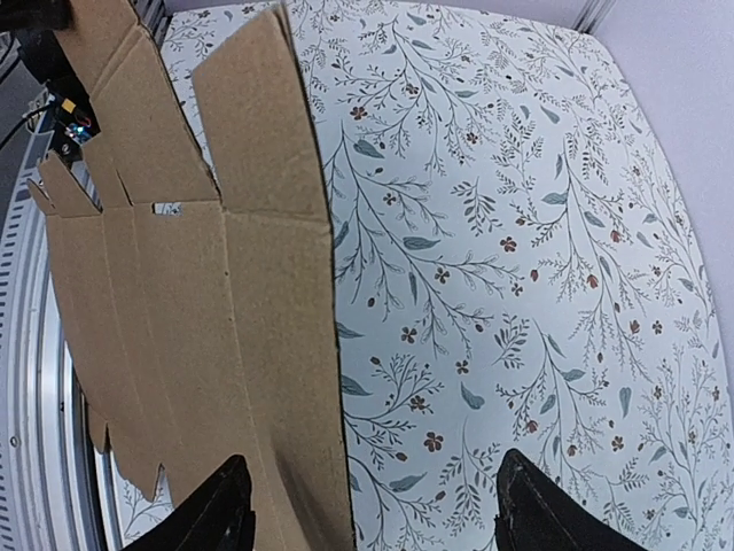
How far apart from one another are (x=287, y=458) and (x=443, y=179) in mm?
333

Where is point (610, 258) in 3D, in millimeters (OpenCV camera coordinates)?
(269, -16, 379)

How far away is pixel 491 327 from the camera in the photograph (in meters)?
0.337

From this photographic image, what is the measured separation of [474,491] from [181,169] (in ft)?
1.051

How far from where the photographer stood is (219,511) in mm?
71

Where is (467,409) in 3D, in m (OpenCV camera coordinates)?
(0.084, 0.116, 0.312)

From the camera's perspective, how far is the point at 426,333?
1.080 ft

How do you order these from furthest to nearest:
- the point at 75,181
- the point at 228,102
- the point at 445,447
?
the point at 445,447, the point at 75,181, the point at 228,102

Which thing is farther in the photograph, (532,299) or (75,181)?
(532,299)

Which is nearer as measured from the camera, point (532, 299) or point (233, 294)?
point (233, 294)

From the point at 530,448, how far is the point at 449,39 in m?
0.498

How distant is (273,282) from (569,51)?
2.106 feet

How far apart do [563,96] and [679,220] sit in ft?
0.774

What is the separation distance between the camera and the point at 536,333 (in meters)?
0.341

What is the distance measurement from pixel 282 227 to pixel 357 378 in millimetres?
253

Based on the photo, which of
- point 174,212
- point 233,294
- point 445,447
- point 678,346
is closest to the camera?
point 233,294

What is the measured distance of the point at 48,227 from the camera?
9.10 inches

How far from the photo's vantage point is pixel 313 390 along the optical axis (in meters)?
0.079

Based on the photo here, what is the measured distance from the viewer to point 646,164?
0.439 m

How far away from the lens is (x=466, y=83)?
43.2 centimetres

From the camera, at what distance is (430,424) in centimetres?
30.5

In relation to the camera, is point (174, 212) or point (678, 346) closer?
point (174, 212)

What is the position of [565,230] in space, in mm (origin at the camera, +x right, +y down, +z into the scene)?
(211, -46, 382)
